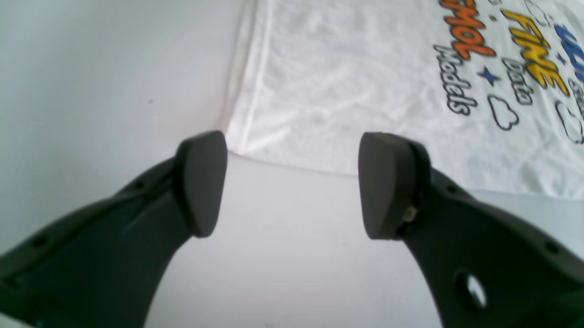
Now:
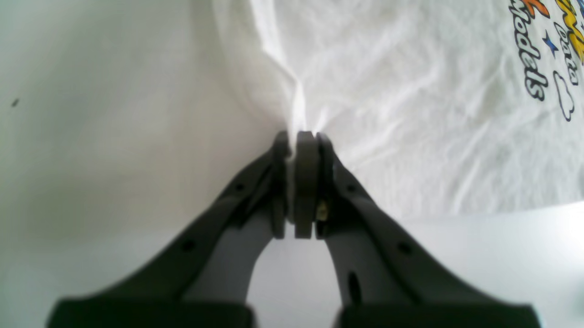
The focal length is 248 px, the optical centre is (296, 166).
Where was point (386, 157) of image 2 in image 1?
[326, 137]
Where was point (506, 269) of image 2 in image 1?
hidden
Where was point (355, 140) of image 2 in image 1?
[305, 126]
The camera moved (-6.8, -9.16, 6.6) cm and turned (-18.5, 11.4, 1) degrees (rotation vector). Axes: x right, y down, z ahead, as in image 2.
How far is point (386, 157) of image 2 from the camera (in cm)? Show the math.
Same point in image 1: (326, 137)
Lens distortion: small
With the camera's turn undone = (326, 137) rotated by (18.5, -11.4, -1) degrees = (275, 49)
Disparity in x = 275 - 386 = -111 px
Pixels from centre = 275 - 296 = -21 px
Depth = (focal length * move right - pixels from centre * move ahead) / disparity = (248 * (-6.8) - (-21) * 6.6) / (-111) = (-1686.4 - (-138.6)) / (-111) = -1547.8 / (-111) = 13.9 cm
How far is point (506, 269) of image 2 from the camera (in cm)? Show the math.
Same point in image 1: hidden, so can't triangulate
Depth by eye ~ 16.1 cm
